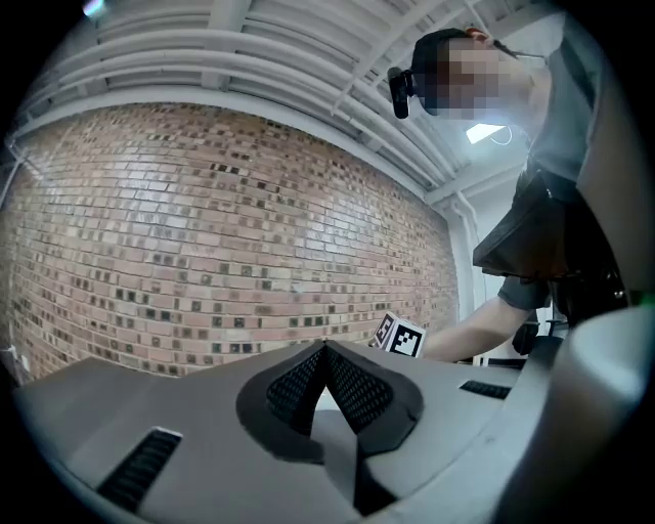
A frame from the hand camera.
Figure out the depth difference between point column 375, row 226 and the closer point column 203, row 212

25.9 in

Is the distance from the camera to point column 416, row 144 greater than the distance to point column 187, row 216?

yes

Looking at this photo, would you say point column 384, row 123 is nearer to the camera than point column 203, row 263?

no

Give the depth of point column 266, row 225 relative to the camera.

32.2 in

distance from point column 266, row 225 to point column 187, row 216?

16.9 in

